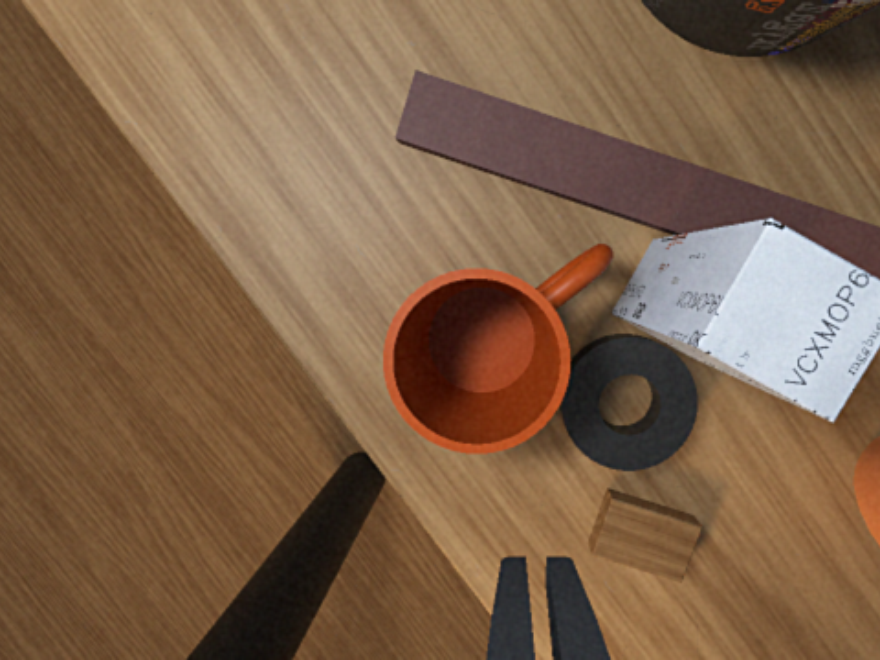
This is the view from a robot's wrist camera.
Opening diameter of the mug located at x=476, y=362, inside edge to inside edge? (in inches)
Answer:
about 3 in
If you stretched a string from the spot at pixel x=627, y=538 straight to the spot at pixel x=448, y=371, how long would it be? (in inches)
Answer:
about 5 in
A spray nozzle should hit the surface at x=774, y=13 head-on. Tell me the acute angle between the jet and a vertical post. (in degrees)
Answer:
about 85 deg
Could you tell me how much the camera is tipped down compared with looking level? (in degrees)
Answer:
about 82 deg
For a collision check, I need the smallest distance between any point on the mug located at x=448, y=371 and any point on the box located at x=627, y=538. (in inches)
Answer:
about 3 in
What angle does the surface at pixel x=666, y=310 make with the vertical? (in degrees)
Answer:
about 0 deg
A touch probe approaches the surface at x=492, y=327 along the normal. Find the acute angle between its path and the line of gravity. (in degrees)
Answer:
about 0 deg
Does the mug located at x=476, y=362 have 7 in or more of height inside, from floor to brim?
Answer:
no
